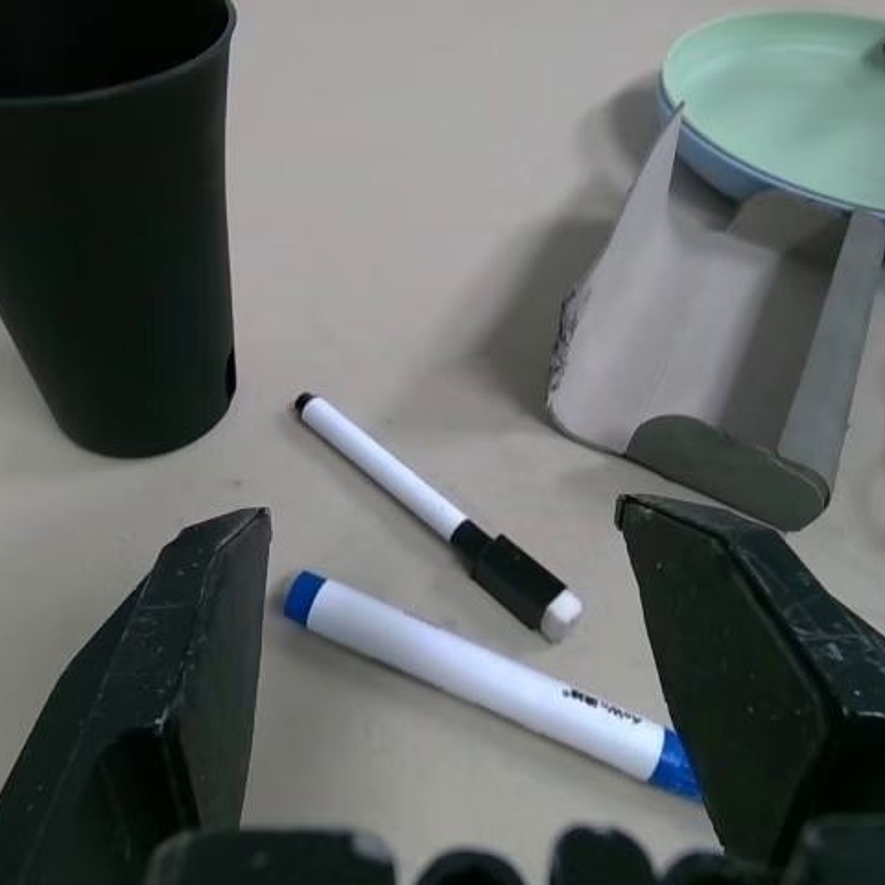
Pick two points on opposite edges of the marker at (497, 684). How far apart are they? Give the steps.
Physical size ≈ 1.2 cm
Edge pixels: (487, 709), (510, 658)
Apparent size = √((510 - 487)² + (709 - 658)²) = 56 px
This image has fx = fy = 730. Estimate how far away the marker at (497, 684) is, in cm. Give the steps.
Distance = focal length · physical size / apparent size = 730 · 1.2 / 56 = 15.6 cm
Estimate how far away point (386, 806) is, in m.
0.152
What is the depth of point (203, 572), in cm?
7.7
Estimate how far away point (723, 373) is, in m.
0.233
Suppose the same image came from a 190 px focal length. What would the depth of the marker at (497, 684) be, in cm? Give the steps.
Distance = focal length · physical size / apparent size = 190 · 1.2 / 56 = 4.1 cm
